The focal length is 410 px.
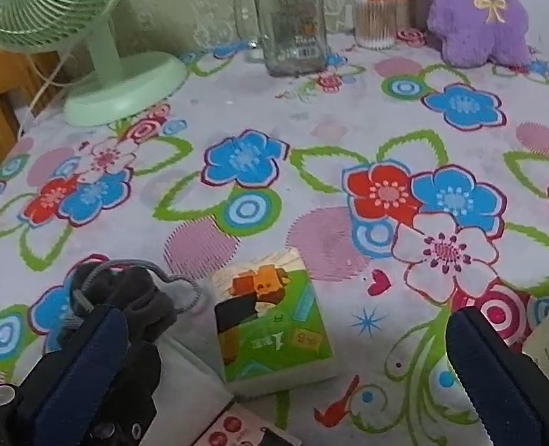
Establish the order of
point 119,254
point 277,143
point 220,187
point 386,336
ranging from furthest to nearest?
point 277,143, point 220,187, point 119,254, point 386,336

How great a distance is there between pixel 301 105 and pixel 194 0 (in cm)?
26.8

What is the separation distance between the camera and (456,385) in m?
0.180

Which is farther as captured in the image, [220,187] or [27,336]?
[220,187]

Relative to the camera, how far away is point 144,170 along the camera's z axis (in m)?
0.353

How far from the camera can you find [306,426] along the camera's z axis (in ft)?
0.589

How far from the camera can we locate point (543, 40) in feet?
1.682

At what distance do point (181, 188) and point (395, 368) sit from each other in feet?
0.711

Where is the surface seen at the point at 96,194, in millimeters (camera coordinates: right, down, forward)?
(-159, -23, 337)

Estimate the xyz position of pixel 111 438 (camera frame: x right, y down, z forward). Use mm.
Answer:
(-44, 58, 92)

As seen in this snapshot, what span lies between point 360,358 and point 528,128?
0.890ft

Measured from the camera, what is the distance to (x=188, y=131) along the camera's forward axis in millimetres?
389

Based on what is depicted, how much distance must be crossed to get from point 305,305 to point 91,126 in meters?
0.365

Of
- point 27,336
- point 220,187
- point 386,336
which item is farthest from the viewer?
point 220,187

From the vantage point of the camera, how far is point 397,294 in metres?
0.225

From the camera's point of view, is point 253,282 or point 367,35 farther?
point 367,35

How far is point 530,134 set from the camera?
31.0 centimetres

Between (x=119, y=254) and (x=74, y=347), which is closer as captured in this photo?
(x=74, y=347)

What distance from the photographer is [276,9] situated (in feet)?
1.262

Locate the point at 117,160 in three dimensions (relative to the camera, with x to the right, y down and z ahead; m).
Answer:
(-0.153, -0.059, 0.371)

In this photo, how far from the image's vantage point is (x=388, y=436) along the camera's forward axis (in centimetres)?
16.9

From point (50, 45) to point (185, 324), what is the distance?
32.4 centimetres

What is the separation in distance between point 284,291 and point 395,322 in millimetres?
65
